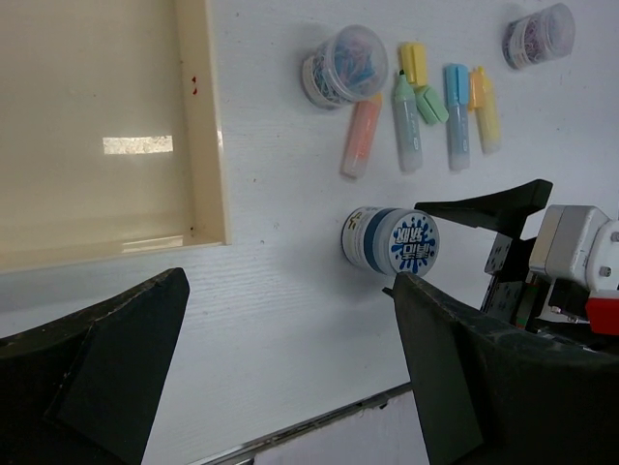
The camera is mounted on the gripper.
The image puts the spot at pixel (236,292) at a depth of 338 mm.
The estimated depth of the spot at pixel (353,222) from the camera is 374 mm.
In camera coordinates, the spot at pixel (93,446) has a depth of 87 mm.
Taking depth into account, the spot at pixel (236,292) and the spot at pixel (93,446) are 251 mm apart.
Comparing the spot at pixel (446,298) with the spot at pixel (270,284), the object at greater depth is the spot at pixel (270,284).
